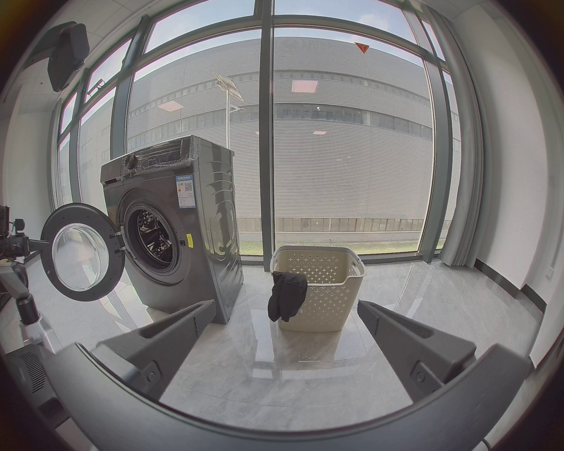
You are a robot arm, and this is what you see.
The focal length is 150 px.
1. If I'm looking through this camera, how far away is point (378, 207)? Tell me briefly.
The depth of point (378, 207) is 43.1 inches.
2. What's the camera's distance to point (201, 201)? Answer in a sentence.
From the look of it, point (201, 201) is 19.1 inches from the camera.
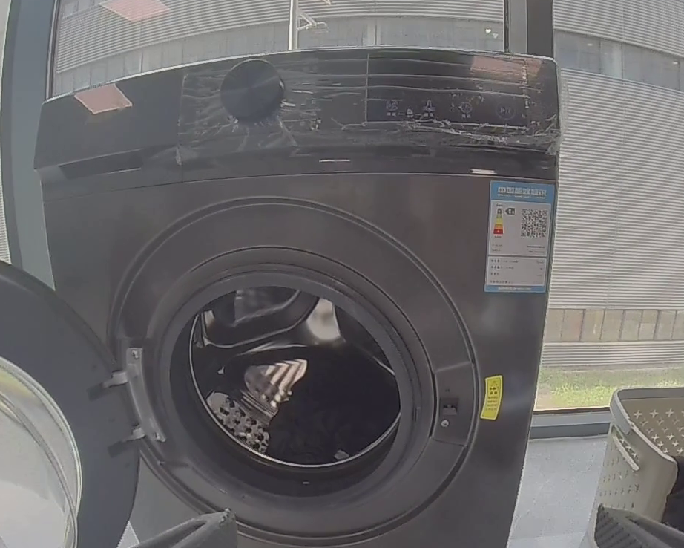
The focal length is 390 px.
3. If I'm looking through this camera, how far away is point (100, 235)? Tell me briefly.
The depth of point (100, 235) is 16.7 inches.
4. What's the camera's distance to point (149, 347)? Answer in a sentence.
From the look of it, point (149, 347) is 17.7 inches from the camera.
